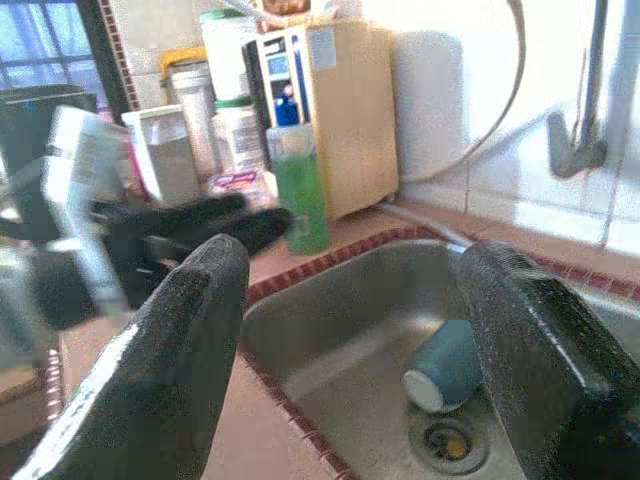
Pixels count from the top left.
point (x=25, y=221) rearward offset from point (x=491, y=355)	47.2 centimetres
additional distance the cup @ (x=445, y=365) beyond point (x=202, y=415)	38.3 centimetres
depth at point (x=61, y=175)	19.0 centimetres
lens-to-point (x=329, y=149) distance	56.7 centimetres
